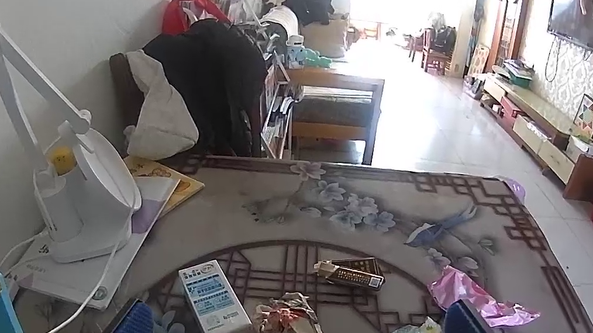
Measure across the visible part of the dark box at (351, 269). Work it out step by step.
Physical span: about 8.6 cm
Edges: (319, 263), (384, 277)
Span in the image = sqrt((384 - 319)^2 + (277 - 263)^2) = 66 px
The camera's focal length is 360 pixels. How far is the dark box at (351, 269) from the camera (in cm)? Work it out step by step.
Depth = focal length * physical span / span in the image = 360 * 8.6 / 66 = 46.9 cm
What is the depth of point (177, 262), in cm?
47.9
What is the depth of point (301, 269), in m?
0.485
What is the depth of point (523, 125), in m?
2.668
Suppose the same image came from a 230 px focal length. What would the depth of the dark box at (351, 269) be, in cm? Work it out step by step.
Depth = focal length * physical span / span in the image = 230 * 8.6 / 66 = 30.0 cm
